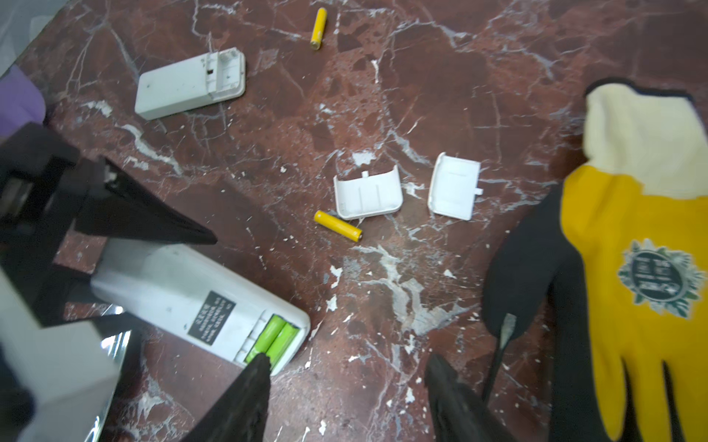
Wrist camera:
Relative to the camera, the point at [322, 254] sits at a depth of 8.5 in.
The straight-line distance between the point at [524, 327] and the point at [629, 203] is 3.7 in.
The camera is separated from the point at [524, 327] by 6.5 in.
Along the camera's viewing axis, the point at [629, 203] is 6.0 in out.
The distance from the camera to the point at [239, 197] is 9.6 in.
The point at [322, 254] lies at a distance from the point at [239, 197] of about 4.0 in.
A string stretched from the point at [283, 58] to the point at [432, 293] would measure 10.9 in.
